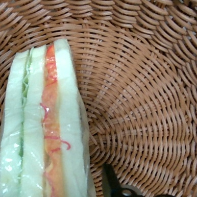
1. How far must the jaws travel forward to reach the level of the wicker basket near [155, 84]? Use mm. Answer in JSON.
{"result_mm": 25}
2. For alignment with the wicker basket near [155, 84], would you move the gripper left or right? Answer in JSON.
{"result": "right"}
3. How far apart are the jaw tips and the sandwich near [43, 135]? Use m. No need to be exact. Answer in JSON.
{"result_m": 0.06}
